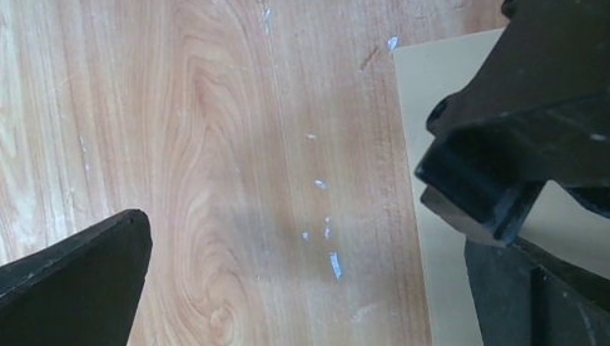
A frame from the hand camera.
Operator: Is it point (x=412, y=141) or point (x=122, y=199) that's farther from the camera?
Robot: point (x=122, y=199)
Operator: From the camera, how far is point (x=140, y=134)?
Robot: ~19.0 centimeters
Operator: the camera and point (x=425, y=273) more than 20 centimeters apart?
Robot: nope
Operator: is point (x=263, y=159) more distant from the lens than point (x=436, y=209)
Robot: yep
Operator: From where this photo was taken, how far away is point (x=396, y=117)?
Robot: ~15.5 centimeters
Operator: So how far is point (x=396, y=117) from point (x=140, y=134)?
Robot: ~9.1 centimeters
Operator: how far between point (x=263, y=159) and point (x=436, y=209)
Robot: ~11.0 centimeters
Operator: Say how far point (x=425, y=273) is from point (x=412, y=141).
Robot: ~4.0 centimeters
